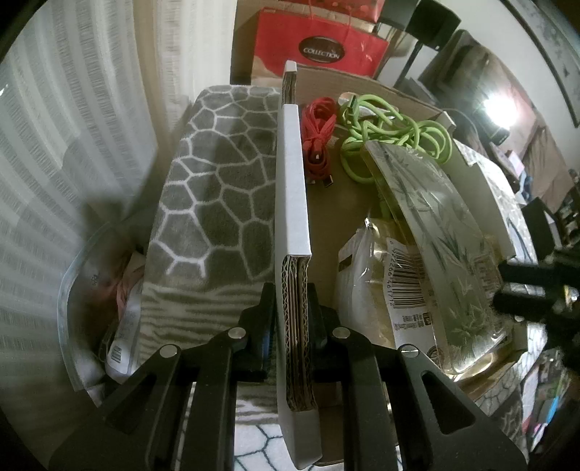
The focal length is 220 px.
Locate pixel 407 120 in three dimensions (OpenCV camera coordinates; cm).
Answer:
(10.8, -10.4, 16.2)

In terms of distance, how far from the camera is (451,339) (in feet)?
0.269

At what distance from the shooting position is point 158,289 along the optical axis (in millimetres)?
128

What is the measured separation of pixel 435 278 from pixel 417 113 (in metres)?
0.188

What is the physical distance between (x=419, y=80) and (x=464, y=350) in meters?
1.255

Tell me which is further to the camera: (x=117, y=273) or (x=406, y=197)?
(x=117, y=273)

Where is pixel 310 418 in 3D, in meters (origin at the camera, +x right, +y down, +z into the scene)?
(0.008, 0.065, 0.062)

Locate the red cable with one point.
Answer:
[319,133]

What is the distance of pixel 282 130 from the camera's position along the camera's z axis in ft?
0.375

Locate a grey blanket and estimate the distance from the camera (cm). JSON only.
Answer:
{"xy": [217, 174], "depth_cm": 16.8}

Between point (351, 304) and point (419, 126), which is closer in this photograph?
point (351, 304)

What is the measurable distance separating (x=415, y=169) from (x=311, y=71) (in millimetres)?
123

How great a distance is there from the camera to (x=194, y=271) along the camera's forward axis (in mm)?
136

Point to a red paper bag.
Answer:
(319, 39)

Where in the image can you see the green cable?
(394, 133)

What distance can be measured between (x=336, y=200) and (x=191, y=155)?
12.7 cm

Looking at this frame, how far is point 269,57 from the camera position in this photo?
0.417m

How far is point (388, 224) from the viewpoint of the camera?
0.369ft

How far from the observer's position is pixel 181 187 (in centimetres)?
15.9

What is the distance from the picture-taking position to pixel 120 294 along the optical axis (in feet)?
1.201
